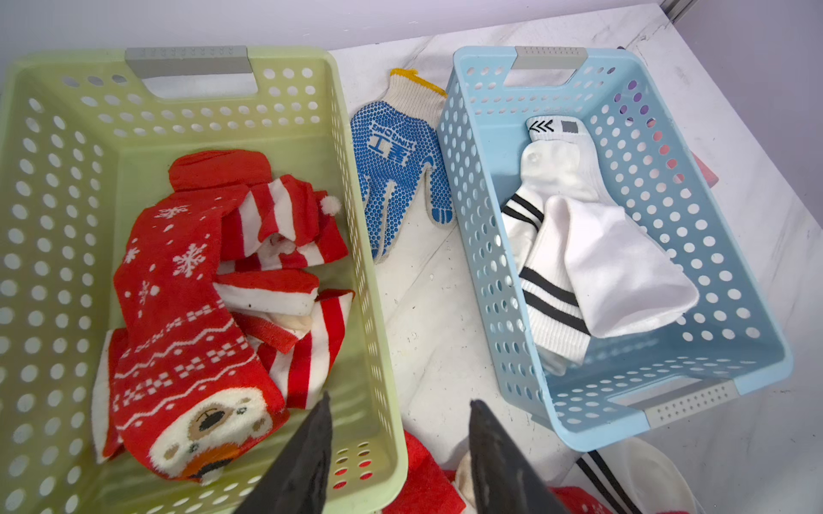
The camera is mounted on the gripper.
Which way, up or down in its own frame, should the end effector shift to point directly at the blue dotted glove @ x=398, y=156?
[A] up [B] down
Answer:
[A]
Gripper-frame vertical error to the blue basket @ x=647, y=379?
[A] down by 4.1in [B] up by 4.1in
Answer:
[A]
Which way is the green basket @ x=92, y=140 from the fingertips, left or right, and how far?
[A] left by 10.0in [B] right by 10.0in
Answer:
[A]
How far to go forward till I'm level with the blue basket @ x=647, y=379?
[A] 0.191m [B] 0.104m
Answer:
[B]
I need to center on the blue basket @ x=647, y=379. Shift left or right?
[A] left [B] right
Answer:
[B]
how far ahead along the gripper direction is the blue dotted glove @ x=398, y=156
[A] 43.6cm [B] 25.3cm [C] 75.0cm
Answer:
[B]
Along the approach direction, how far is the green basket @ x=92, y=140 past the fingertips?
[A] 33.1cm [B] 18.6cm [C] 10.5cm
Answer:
[B]
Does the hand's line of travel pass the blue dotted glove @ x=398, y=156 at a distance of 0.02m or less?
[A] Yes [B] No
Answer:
[B]
